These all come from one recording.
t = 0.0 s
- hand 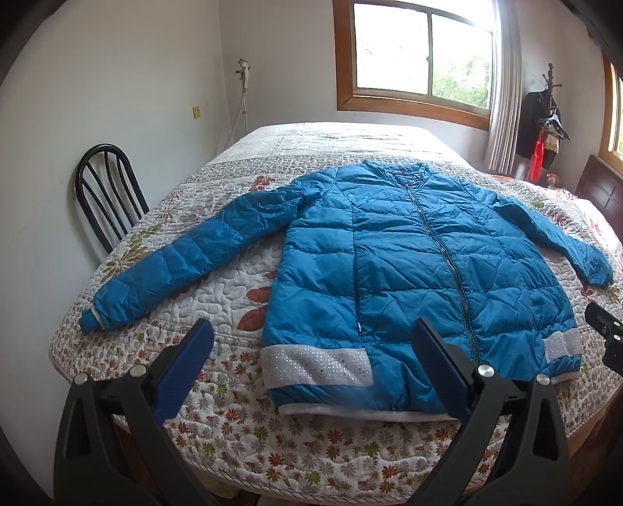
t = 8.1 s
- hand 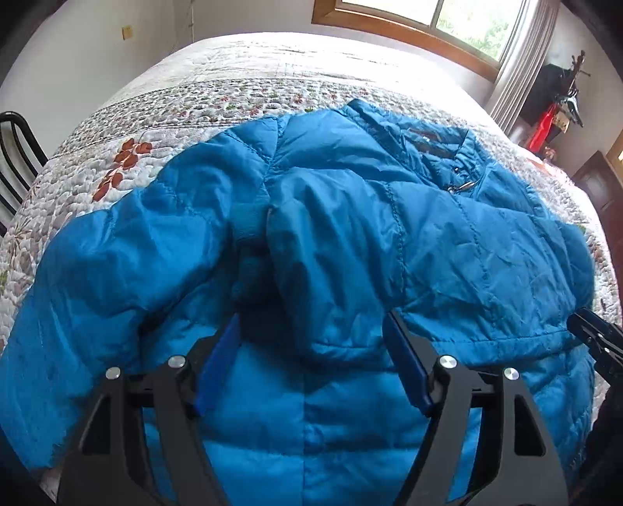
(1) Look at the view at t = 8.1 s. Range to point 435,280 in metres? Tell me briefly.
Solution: Point 435,280 sits 0.132 meters from the camera.
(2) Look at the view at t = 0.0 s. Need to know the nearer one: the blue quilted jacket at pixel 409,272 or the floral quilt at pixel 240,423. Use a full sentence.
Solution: Of the blue quilted jacket at pixel 409,272 and the floral quilt at pixel 240,423, the camera is closer to the floral quilt.
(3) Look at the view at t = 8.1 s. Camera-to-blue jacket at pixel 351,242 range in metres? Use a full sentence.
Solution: The photo places the blue jacket at pixel 351,242 at a depth of 0.124 meters.
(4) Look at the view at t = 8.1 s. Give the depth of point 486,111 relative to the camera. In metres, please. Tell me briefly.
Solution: The camera sees point 486,111 at a depth of 1.287 meters.
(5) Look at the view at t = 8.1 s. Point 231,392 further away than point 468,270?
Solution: Nope
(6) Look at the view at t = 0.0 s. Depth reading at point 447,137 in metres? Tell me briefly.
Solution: The camera sees point 447,137 at a depth of 1.723 meters.
